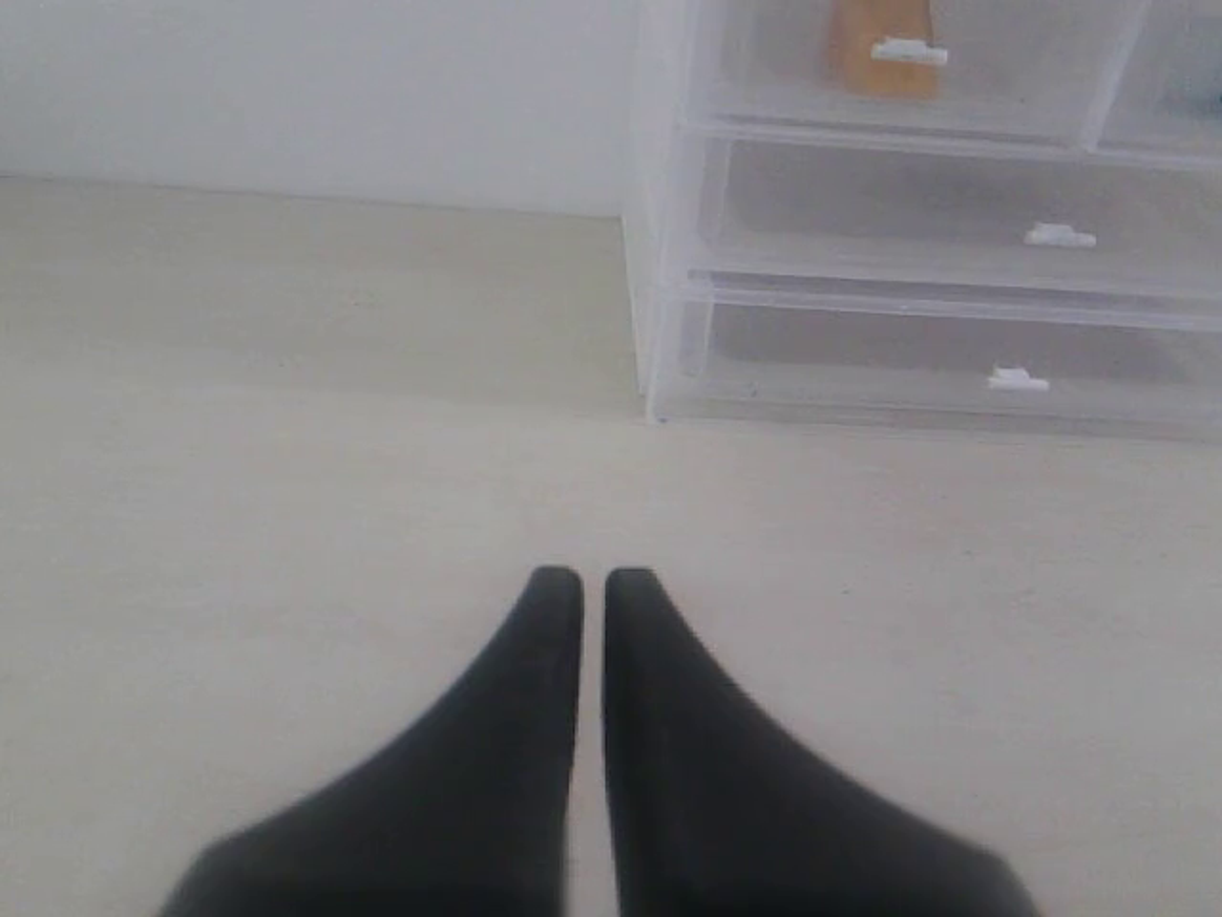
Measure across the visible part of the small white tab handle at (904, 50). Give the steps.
Physical span ≈ 2.9 cm
Endpoints: (874, 47), (948, 55)
Span in pixels = √((948 − 874)² + (55 − 47)²) = 74 px
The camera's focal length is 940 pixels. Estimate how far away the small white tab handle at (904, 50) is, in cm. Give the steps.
Depth = focal length × physical span ÷ span in pixels = 940 × 2.9 ÷ 74 = 36.8 cm
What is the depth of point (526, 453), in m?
0.416
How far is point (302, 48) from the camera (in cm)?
53.0
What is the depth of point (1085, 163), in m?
0.391
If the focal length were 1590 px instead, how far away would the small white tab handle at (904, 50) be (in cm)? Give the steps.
Depth = focal length × physical span ÷ span in pixels = 1590 × 2.9 ÷ 74 = 62.3 cm
